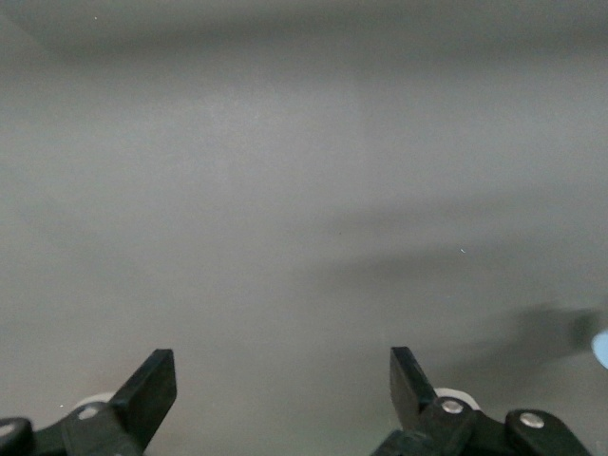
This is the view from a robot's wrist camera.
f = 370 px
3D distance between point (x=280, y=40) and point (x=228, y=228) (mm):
278
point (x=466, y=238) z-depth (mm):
564
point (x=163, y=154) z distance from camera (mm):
538
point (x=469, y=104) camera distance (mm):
521
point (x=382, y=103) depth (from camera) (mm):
521
